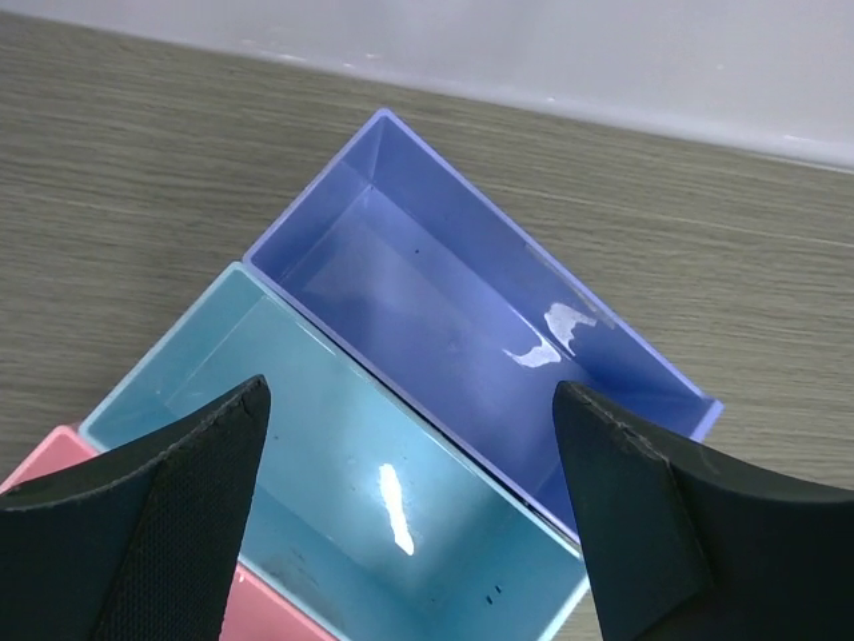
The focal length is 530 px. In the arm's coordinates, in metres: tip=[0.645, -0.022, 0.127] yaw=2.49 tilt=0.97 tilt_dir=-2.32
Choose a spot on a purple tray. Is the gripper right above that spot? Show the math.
Purple tray: at (441, 281)
Going straight down, the gripper lands at: (399, 382)
Offset right in the image ≈ 0.026 m
Offset up in the image ≈ 0.047 m
Image right, in the arm's axes = (cos(yaw), sin(yaw)) = (cos(2.49), sin(2.49)) = (-0.795, 0.606)
Image up, in the arm's axes = (-sin(yaw), cos(yaw)) = (-0.606, -0.795)
Move = offset right * image right + offset up * image up = 0.026 * (-0.795, 0.606) + 0.047 * (-0.606, -0.795) = (-0.049, -0.022) m
New position = tip + move = (0.645, -0.022) + (-0.049, -0.022) = (0.596, -0.044) m
Length of the move = sqrt((-0.049)^2 + (-0.022)^2) = 0.054 m
Lined up (within 0.02 m)? 0.054 >= 0.02, so no
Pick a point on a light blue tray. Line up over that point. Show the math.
Light blue tray: at (334, 454)
Going straight down, the gripper lands at: (399, 382)
Offset right in the image ≈ -0.025 m
Offset up in the image ≈ -0.035 m
Image right, in the arm's axes = (cos(yaw), sin(yaw)) = (cos(2.49), sin(2.49)) = (-0.795, 0.606)
Image up, in the arm's axes = (-sin(yaw), cos(yaw)) = (-0.606, -0.795)
Move = offset right * image right + offset up * image up = -0.025 * (-0.795, 0.606) + (-0.035) * (-0.606, -0.795) = (0.041, 0.013) m
New position = tip + move = (0.645, -0.022) + (0.041, 0.013) = (0.686, -0.009) m
Length of the move = sqrt(0.041^2 + 0.013^2) = 0.043 m
Lined up already (within 0.02 m)? 0.043 >= 0.02, so no
